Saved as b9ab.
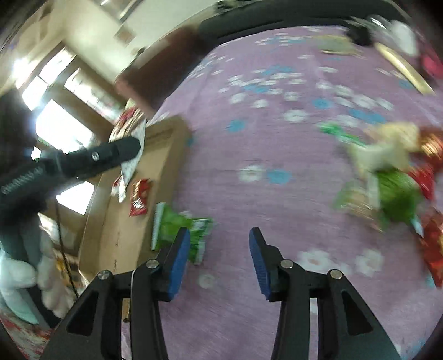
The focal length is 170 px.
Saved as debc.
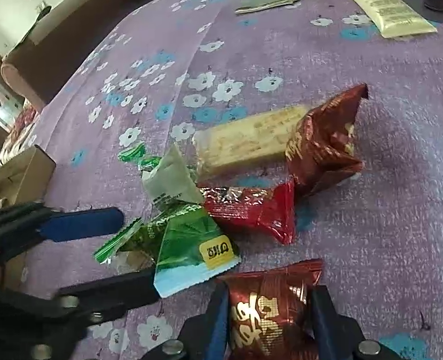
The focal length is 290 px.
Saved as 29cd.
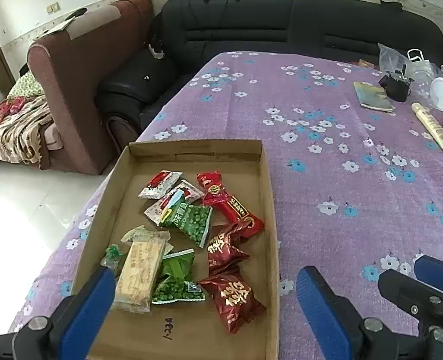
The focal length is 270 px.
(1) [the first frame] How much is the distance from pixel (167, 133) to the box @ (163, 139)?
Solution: roughly 1.8cm
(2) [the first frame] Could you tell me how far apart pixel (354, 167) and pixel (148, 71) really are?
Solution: roughly 139.8cm
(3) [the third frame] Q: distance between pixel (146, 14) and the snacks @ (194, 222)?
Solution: roughly 173.2cm
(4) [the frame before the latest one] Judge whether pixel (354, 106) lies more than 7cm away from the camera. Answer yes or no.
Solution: yes
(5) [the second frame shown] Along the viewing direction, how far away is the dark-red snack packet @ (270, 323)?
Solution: roughly 9.0cm
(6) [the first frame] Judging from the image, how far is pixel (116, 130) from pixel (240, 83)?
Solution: roughly 241.6cm
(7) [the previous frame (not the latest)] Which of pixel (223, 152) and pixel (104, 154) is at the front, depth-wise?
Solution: pixel (223, 152)
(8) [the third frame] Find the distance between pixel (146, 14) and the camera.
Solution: roughly 148.2cm
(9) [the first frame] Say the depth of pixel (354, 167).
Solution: roughly 12.2cm
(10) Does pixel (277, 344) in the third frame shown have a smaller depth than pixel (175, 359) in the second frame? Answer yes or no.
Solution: no
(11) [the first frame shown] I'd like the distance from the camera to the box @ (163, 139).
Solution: roughly 29.0cm
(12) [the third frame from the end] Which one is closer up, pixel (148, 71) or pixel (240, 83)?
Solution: pixel (240, 83)
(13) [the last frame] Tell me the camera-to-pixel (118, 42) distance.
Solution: roughly 131.8cm
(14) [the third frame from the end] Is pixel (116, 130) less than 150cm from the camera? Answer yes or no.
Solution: no
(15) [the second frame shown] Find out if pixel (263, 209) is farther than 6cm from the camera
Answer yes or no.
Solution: yes
